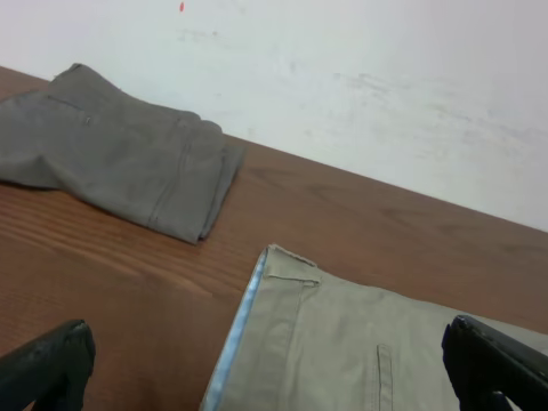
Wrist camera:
Operator: How far must the jaws travel forward to reach the level of the beige cloth at x=339, y=352 in inches?
Robot: 5.4 inches
Operator: the move, not forward, that aims the claw at the beige cloth at x=339, y=352 in inches?
Robot: right by 2.1 inches / down by 6.2 inches
